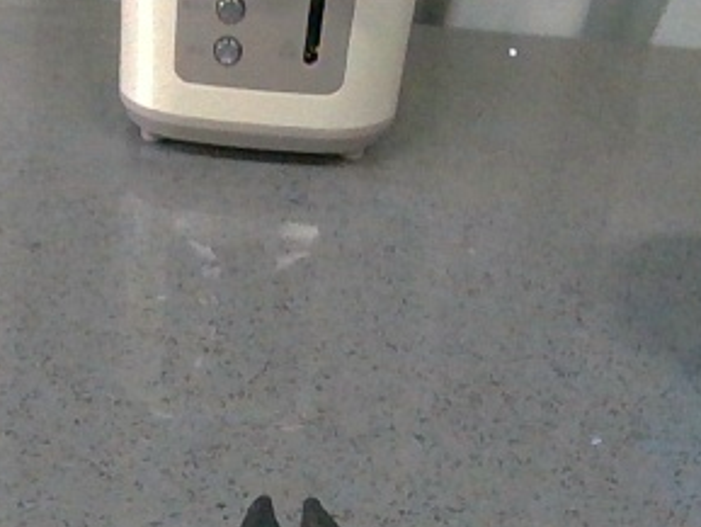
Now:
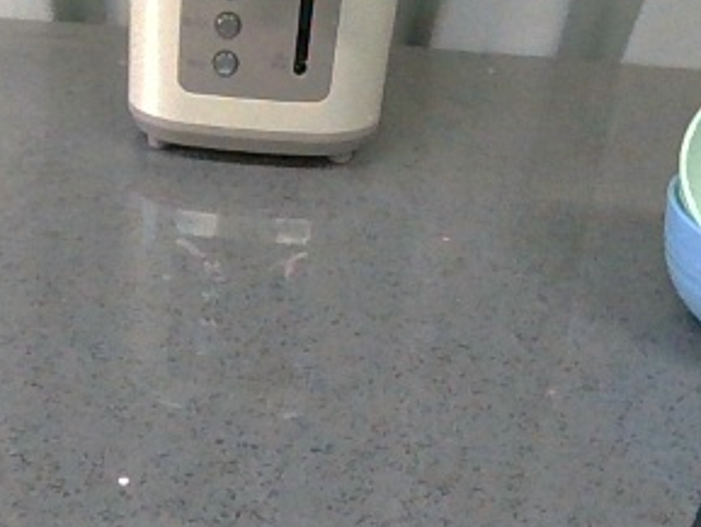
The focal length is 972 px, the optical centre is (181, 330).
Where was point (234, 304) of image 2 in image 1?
[236, 331]
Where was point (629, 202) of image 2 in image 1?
[670, 207]
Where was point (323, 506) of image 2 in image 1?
out of view
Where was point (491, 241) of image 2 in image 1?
[520, 253]
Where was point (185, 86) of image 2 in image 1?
[183, 75]
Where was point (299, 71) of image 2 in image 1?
[310, 60]
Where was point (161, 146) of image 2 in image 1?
[155, 141]
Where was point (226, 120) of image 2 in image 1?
[228, 113]
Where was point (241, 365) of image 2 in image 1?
[245, 407]
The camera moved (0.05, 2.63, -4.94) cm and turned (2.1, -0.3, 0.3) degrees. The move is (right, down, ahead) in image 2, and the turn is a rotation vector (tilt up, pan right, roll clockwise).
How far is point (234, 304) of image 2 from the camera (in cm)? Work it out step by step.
Same point in image 1: (236, 331)
Lens distortion: small
Corrected for the turn = (236, 331) rotated by (-2.1, 0.3, -0.3) degrees = (241, 366)
Parallax in y = 366 - 304 = 62 px
Pixels from centre = 366 - 330 = 36 px
Depth = (focal length * move down - pixels from centre * move ahead) / parallax = (972 * 2.63 - 36 * (-4.94)) / 62 = (2556.36 - (-177.84)) / 62 = 2734.2 / 62 = 44.1 cm
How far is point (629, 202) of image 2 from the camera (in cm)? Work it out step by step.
Same point in image 1: (670, 207)
Lens distortion: small
Corrected for the turn = (670, 207) rotated by (-2.1, 0.3, -0.3) degrees = (674, 240)
Parallax in x = 674 - 629 = 45 px
Pixels from centre = 674 - 181 = 493 px
Depth = (focal length * move right - pixels from centre * move ahead) / parallax = (972 * 0.05 - 493 * (-4.94)) / 45 = (48.6 - (-2435.42)) / 45 = 2484.02 / 45 = 55.2 cm
